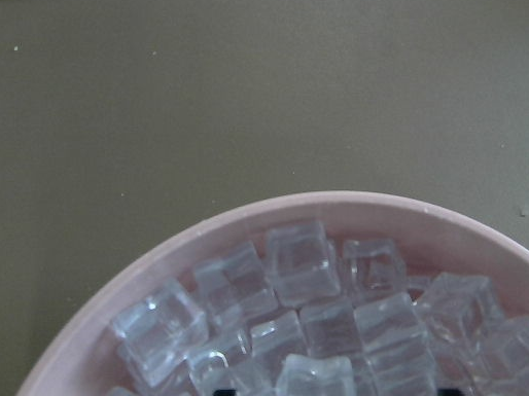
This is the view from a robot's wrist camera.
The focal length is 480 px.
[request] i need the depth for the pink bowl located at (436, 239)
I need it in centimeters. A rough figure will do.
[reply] 16cm
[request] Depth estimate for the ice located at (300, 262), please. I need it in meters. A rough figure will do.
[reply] 0.17m
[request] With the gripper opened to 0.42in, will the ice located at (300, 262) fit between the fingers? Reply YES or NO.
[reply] NO
